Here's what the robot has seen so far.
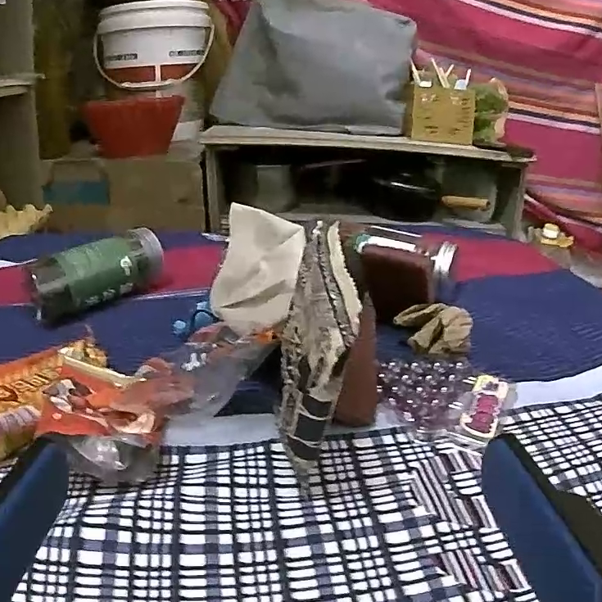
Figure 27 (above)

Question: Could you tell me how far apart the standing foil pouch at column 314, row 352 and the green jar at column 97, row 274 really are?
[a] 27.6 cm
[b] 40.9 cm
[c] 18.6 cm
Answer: [a]

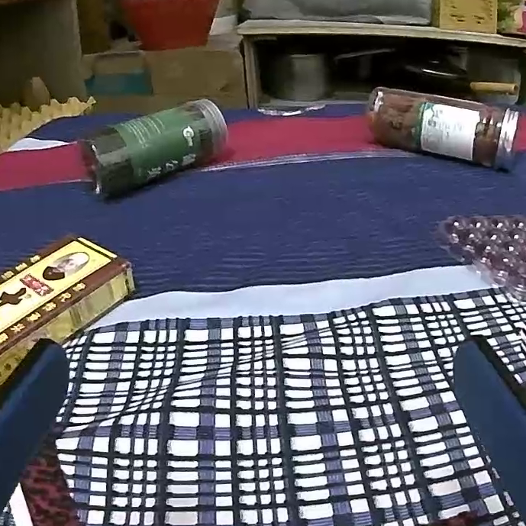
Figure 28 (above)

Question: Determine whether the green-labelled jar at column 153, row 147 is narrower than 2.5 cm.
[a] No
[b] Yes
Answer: [a]

